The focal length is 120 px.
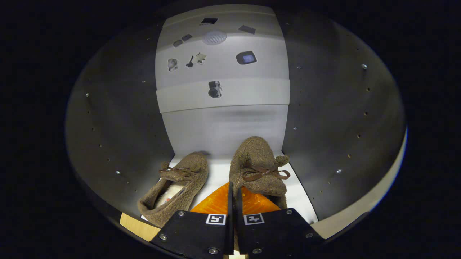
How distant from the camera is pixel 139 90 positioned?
0.180m

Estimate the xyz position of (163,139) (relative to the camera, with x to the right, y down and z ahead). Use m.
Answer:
(-0.192, 0.018, 0.284)

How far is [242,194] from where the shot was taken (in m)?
0.109

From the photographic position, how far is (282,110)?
27.3cm

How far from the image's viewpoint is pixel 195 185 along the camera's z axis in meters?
0.182

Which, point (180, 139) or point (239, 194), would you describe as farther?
point (180, 139)

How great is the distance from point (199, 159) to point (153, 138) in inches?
5.20

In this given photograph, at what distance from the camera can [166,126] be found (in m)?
0.290

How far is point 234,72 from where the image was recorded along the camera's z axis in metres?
0.232

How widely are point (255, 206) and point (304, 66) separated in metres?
0.260

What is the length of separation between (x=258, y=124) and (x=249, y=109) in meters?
0.051

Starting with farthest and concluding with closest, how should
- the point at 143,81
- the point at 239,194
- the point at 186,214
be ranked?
the point at 143,81 > the point at 239,194 > the point at 186,214

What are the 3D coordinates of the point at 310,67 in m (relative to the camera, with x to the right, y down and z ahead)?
(0.134, -0.137, 0.141)

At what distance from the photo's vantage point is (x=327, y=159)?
0.430 ft

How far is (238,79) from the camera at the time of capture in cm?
23.9

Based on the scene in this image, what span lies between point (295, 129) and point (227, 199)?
0.223 metres

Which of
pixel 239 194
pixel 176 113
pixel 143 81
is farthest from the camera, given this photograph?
pixel 176 113

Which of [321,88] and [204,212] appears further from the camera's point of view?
[321,88]

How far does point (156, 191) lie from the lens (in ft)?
0.488

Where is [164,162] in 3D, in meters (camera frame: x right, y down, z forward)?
(-0.139, 0.067, 0.203)

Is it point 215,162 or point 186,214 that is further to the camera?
point 215,162

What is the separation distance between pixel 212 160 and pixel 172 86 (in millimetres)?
246

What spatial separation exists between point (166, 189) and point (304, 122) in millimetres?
305
